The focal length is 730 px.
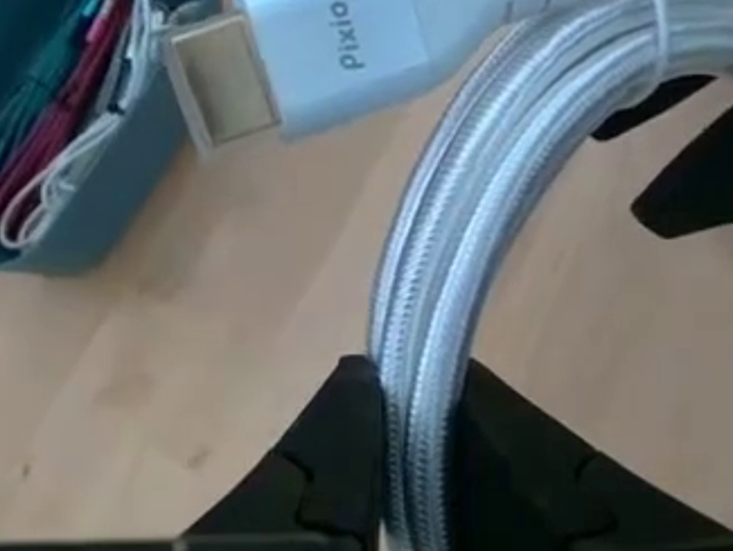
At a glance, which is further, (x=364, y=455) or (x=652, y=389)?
(x=652, y=389)

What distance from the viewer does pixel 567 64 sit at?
100mm

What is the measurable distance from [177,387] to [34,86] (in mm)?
202

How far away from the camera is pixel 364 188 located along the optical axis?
404 mm

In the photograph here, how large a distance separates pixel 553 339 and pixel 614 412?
45 mm

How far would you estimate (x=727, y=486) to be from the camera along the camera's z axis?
35.0cm

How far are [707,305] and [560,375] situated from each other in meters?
0.080

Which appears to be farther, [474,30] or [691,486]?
[691,486]

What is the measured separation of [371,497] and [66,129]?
16.10 inches

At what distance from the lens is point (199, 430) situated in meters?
0.387

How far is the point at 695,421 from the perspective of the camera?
0.358 metres

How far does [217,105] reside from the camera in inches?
3.69

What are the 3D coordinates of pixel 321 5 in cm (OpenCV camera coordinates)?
(-0.6, -3.4, 9.0)

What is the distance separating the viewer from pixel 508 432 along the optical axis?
0.263 feet

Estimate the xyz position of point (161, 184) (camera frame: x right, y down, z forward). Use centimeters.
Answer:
(-12.0, -5.3, 42.1)

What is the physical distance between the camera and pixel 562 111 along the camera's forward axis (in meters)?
0.098

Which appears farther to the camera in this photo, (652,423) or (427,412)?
(652,423)

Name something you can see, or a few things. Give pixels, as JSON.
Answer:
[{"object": "coiled white braided cable", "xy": [486, 163]}]
